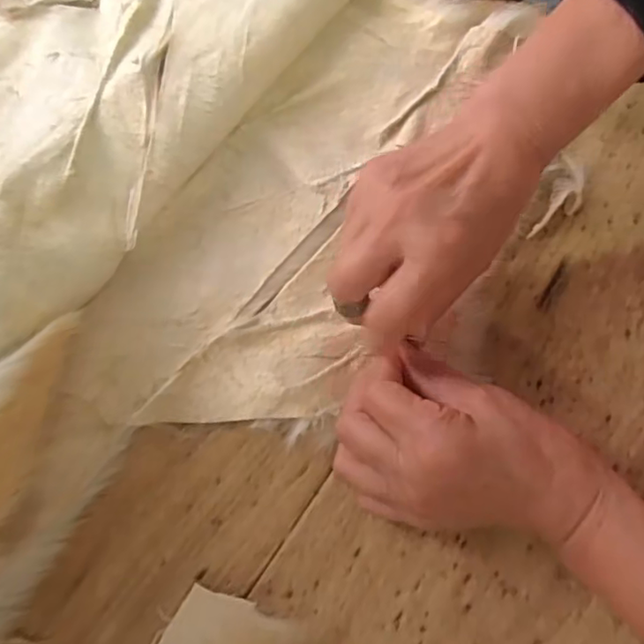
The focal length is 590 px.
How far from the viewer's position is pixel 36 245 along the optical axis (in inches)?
12.30

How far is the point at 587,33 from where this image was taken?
0.266 meters

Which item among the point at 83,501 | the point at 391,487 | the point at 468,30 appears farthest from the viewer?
the point at 468,30

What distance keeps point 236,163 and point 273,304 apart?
0.327 feet

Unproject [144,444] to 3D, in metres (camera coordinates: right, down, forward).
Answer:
(-0.099, 0.065, 0.339)

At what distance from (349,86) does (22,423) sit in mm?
276

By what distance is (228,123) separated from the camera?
353 mm

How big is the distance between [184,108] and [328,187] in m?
0.100

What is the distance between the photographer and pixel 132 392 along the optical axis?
34.3 centimetres

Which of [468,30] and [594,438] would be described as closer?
[594,438]

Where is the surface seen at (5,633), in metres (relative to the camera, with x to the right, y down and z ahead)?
(-0.160, 0.154, 0.323)

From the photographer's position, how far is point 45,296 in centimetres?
31.4

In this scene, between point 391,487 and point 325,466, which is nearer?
point 391,487

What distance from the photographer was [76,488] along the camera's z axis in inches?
13.19

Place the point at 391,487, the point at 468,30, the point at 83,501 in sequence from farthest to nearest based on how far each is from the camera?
the point at 468,30, the point at 83,501, the point at 391,487

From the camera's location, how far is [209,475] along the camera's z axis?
1.104ft

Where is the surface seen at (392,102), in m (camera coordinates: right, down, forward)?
(0.047, -0.147, 0.373)

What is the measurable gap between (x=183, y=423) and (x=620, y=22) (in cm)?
30.2

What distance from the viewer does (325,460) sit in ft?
1.103

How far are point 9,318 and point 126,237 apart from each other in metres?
0.074

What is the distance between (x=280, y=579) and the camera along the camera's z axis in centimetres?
32.7

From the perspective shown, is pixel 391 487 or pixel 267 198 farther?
pixel 267 198

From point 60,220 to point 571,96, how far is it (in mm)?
278
